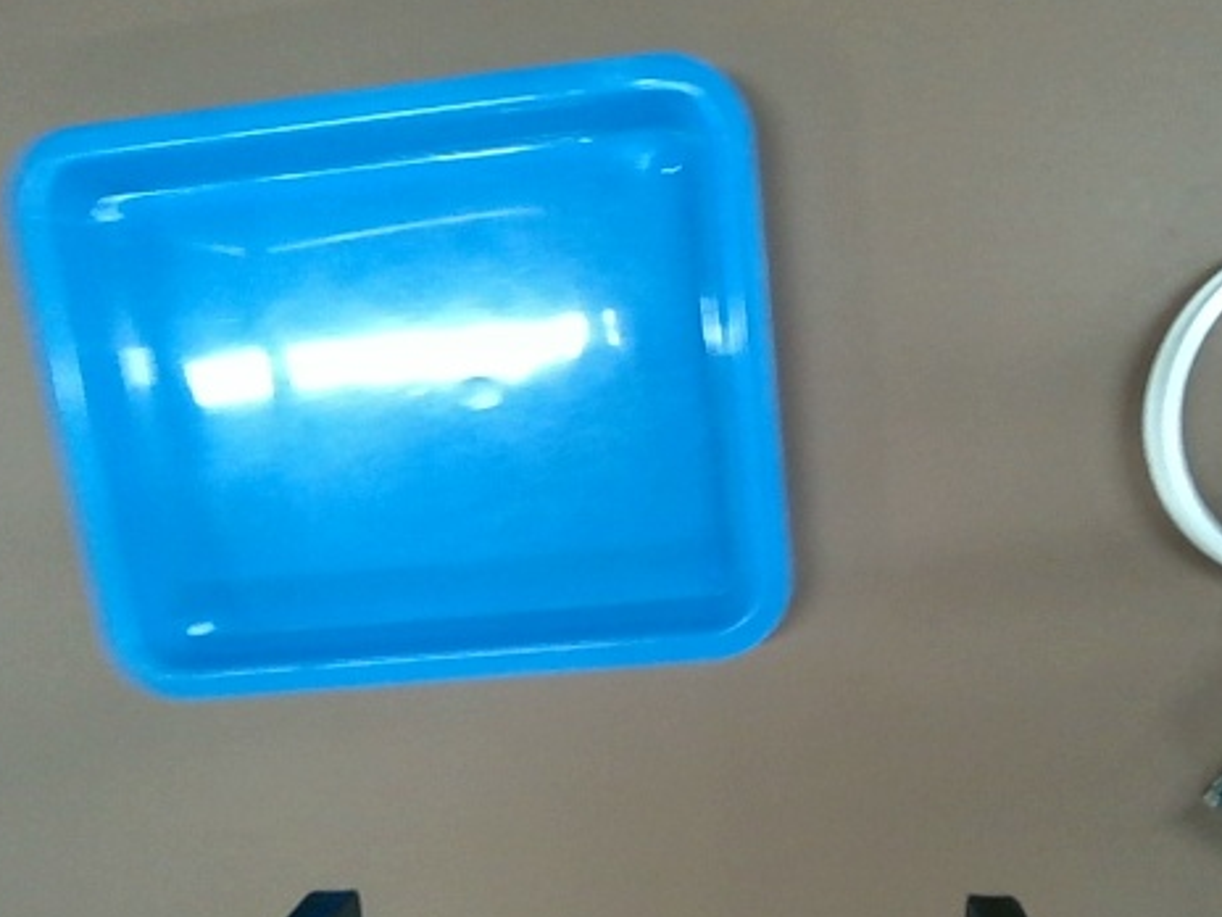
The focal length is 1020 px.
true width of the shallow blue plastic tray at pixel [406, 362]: 33.2 cm.
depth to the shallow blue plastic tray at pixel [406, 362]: 48.3 cm.
